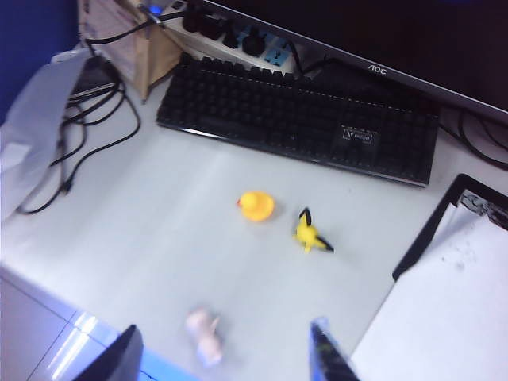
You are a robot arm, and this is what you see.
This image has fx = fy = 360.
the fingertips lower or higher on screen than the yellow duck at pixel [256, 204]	lower
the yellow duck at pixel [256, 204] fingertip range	0.415 m
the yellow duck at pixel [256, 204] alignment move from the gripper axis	0.001 m left; 0.203 m down
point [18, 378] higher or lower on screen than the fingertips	lower
